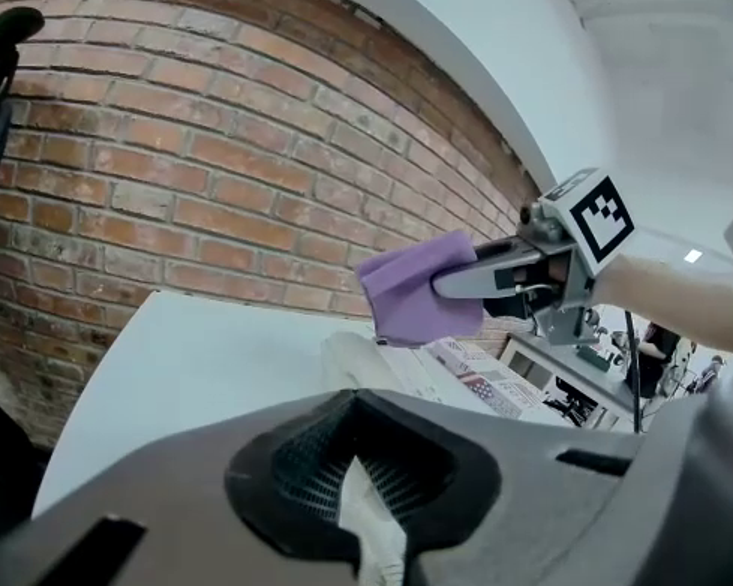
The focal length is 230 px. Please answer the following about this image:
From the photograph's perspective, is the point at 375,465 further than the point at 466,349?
No

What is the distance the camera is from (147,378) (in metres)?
0.178

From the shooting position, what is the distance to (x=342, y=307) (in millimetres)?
562

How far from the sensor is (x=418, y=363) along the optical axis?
0.341m

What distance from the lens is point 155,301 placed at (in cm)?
29.8

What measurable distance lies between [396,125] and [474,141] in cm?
30.5

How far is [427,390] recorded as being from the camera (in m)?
0.296

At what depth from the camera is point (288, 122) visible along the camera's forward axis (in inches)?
13.50

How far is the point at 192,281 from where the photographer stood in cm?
36.2

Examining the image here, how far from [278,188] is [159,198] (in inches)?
8.57

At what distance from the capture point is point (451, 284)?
0.209 metres

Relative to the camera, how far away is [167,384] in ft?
0.616

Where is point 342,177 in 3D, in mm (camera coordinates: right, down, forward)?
(-48, -242, 438)

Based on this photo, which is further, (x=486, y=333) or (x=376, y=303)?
(x=486, y=333)

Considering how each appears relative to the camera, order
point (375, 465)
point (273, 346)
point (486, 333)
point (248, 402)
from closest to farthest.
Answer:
1. point (375, 465)
2. point (248, 402)
3. point (273, 346)
4. point (486, 333)

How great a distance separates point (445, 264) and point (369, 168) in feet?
1.164

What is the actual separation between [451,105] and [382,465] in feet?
2.483

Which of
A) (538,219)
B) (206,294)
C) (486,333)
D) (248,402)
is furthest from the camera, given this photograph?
(486,333)

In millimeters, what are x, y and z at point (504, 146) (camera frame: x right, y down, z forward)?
(504, -517, 659)

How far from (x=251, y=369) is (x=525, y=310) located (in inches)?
13.59

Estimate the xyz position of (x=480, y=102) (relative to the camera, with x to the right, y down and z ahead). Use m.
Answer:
(0.327, -0.521, 0.478)

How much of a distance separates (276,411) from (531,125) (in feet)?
2.779

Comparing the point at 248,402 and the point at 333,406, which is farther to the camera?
the point at 248,402
